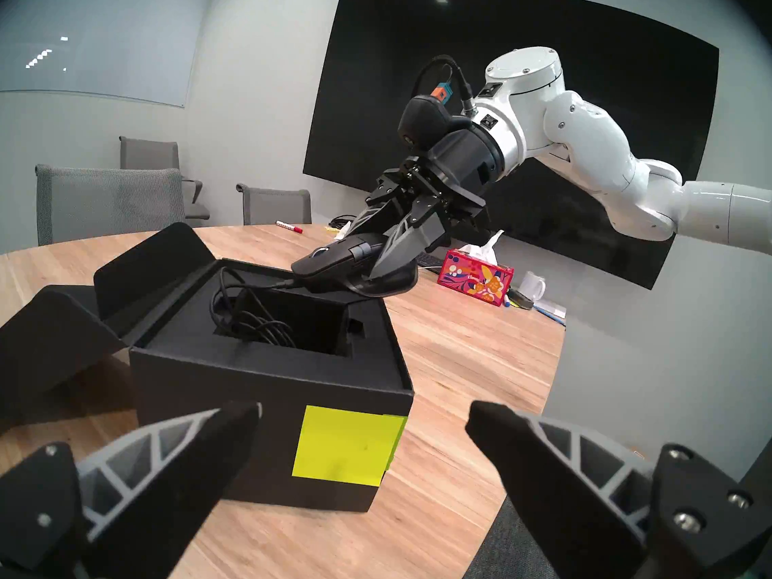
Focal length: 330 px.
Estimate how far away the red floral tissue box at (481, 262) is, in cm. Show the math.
Physical span ≈ 22.5 cm
Opposite edges: (449, 250), (513, 275)
Span in pixels = √((513 − 449)² + (275 − 250)²) = 69 px
Distance from the camera = focal length × physical span / span in pixels = 330 × 22.5 / 69 = 107.6 cm
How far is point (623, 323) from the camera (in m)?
1.236
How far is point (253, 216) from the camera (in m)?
1.315
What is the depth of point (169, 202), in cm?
100.7
